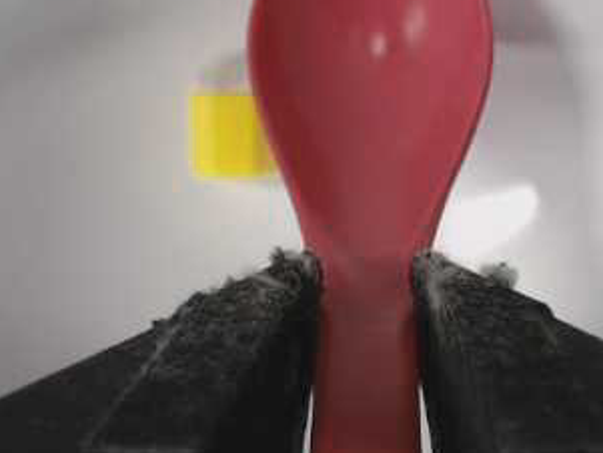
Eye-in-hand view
Of the surface at (61, 123) and the surface at (473, 41), the camera is closer to the surface at (473, 41).
The range from the camera to the surface at (475, 207) is 235mm.
In camera coordinates, the surface at (229, 225) has a depth of 244mm.
